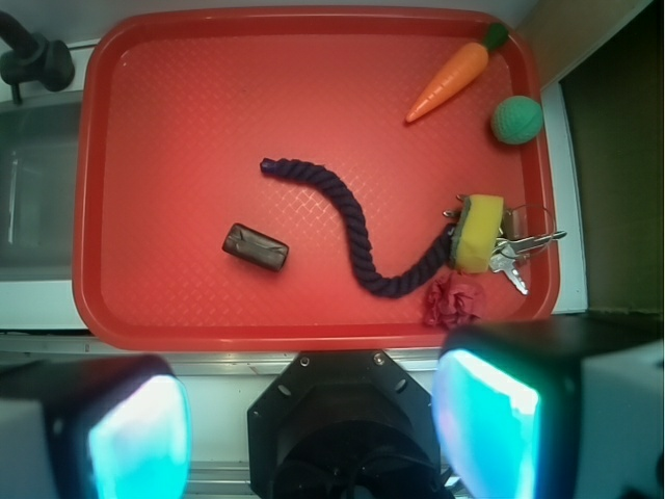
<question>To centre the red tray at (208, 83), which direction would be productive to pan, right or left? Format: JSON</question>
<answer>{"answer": "left"}</answer>
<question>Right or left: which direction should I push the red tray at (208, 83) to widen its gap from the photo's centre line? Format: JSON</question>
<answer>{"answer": "left"}</answer>
